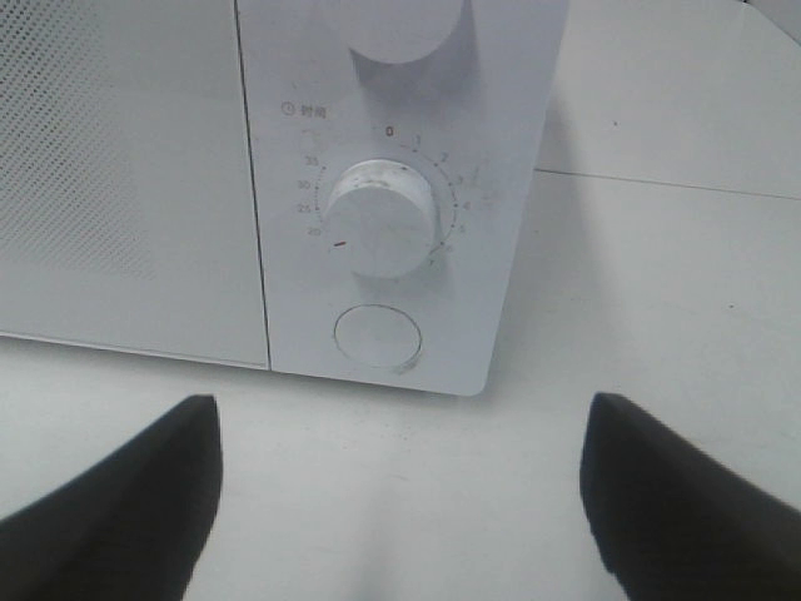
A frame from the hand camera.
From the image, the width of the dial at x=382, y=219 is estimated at 3.7 cm.
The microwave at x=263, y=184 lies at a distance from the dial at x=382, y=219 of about 4.7 cm.
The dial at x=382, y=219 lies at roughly 19.9 cm from the camera.
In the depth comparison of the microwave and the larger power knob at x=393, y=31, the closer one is the larger power knob.
